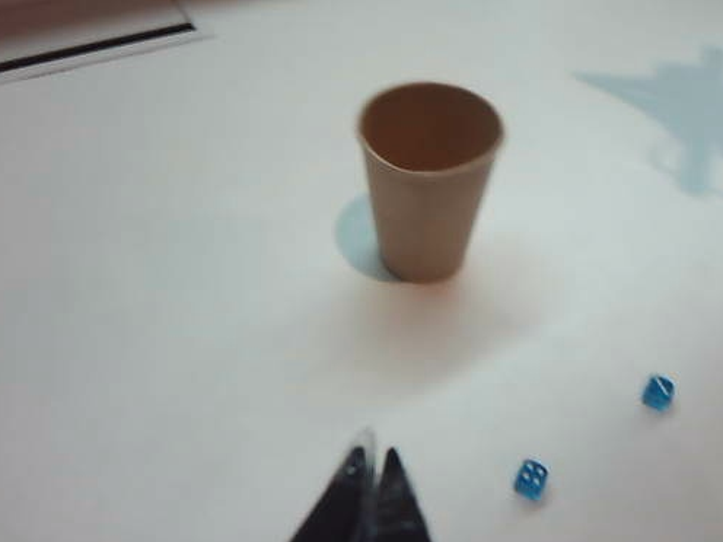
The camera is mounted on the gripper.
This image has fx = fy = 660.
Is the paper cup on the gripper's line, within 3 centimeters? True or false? False
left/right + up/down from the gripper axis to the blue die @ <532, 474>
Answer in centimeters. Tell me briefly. Shift 5.0 centimeters to the right and 16.1 centimeters down.
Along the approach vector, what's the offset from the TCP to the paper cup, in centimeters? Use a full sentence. Projected onto the approach axis, the distance from the fingertips to the paper cup comes to 27.2 centimeters.
